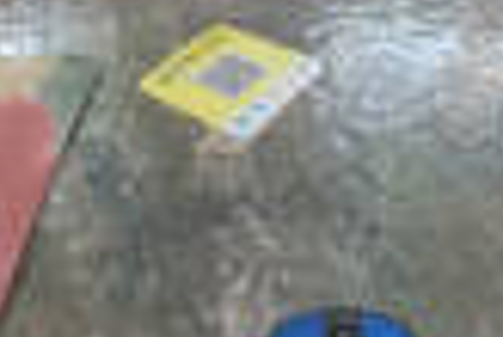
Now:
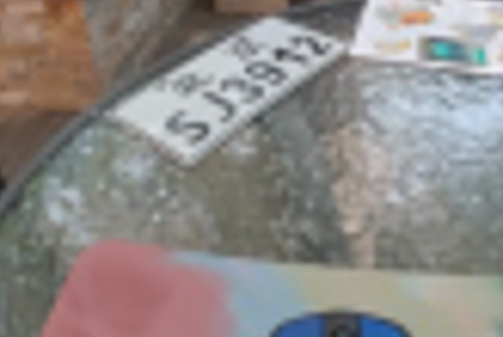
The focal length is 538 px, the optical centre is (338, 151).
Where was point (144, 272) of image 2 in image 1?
out of view
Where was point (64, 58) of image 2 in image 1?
out of view
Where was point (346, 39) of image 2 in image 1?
out of view
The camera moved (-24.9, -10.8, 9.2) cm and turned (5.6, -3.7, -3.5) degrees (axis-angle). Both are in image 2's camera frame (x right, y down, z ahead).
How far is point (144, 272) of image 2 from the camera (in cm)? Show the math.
In image 1: out of view, so can't triangulate
Depth: about 25.7 cm
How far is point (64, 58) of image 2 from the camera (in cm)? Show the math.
In image 1: out of view, so can't triangulate
Depth: about 146.3 cm
